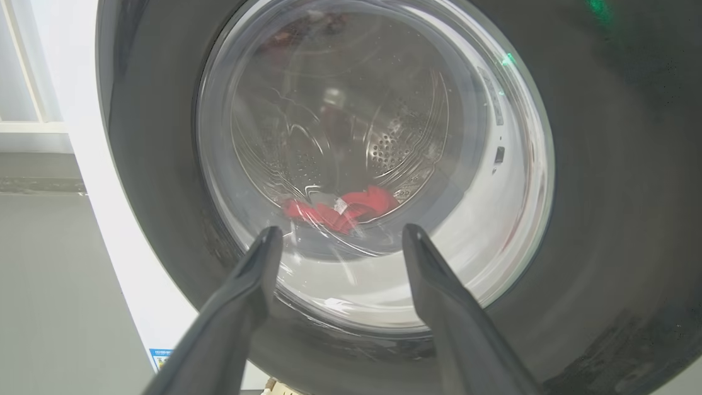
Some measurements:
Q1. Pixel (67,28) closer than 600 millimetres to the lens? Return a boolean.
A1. True

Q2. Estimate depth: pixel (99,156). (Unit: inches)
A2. 12.0 inches

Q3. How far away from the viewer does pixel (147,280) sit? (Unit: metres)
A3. 0.392 metres

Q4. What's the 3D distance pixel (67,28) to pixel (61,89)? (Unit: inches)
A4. 2.2 inches

